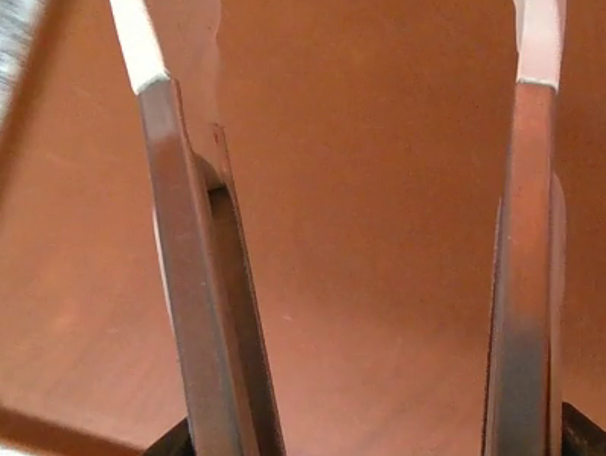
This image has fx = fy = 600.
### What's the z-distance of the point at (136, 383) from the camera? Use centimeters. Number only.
22.3

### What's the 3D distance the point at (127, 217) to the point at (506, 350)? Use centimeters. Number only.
18.2

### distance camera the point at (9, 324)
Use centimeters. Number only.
23.0

